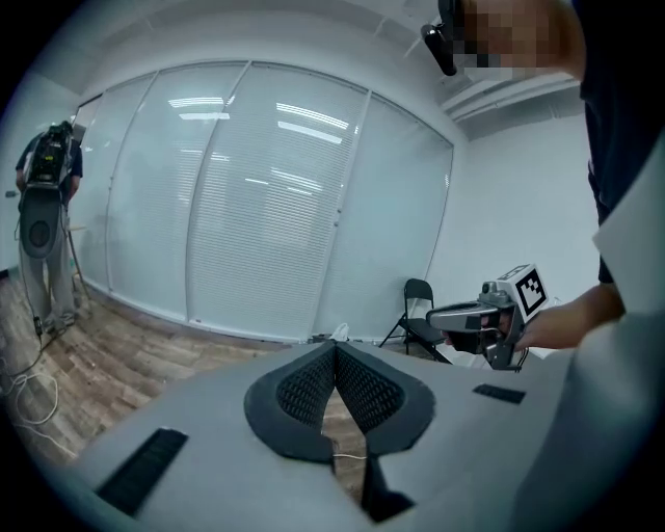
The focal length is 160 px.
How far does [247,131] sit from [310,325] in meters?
1.652

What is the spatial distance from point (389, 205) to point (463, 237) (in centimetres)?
97.5

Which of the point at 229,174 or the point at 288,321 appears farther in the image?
the point at 288,321

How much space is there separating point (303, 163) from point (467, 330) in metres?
1.267

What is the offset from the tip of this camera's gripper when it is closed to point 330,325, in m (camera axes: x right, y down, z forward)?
(-0.029, 0.504, 1.273)

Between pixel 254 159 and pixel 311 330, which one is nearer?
pixel 254 159

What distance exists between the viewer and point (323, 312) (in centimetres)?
133.3

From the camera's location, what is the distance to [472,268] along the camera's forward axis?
4.183 ft

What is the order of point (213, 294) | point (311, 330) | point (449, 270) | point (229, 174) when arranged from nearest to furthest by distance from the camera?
point (229, 174) < point (213, 294) < point (311, 330) < point (449, 270)

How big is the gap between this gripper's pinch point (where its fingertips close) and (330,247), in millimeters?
1120

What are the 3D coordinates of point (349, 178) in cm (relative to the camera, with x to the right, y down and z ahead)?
(12.8, -68.2, 113.2)

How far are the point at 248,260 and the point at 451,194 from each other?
81.94 inches

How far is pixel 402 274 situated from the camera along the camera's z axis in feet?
4.770

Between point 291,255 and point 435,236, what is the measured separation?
1440 mm

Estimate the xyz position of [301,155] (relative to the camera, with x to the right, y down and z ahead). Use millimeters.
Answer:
(-232, -813, 1010)

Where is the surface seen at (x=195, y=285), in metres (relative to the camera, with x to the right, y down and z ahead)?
(-1.105, 0.162, 1.021)

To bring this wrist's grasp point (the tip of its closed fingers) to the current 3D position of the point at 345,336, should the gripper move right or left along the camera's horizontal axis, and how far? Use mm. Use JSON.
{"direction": "right", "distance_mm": 93}

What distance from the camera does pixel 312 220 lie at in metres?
1.140

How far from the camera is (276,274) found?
1.167 metres

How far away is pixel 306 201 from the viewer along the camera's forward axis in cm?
109.7

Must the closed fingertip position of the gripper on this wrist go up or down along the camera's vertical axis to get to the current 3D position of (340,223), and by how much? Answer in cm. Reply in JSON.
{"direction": "up", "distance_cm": 37.6}

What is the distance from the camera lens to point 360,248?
1.284 metres

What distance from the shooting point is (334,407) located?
766 mm

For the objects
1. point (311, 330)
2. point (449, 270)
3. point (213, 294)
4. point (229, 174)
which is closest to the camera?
point (229, 174)

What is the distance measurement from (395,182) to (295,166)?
0.843 m

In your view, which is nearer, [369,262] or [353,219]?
[353,219]

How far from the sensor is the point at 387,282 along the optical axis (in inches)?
56.12
